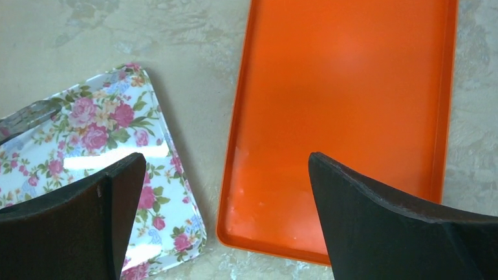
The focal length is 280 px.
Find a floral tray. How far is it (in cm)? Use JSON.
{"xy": [108, 125], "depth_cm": 30.6}
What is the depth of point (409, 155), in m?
0.272
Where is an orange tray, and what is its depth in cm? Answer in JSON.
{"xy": [344, 87], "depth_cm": 28.6}
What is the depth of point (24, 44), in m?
0.332
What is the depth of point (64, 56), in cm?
32.4
